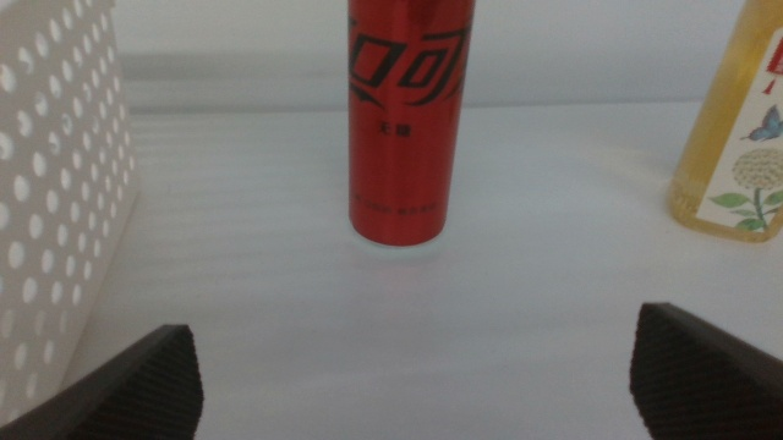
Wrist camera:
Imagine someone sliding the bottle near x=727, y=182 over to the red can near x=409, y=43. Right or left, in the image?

left

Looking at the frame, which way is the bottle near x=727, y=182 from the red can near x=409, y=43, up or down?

down

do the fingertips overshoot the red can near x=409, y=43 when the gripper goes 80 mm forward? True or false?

false

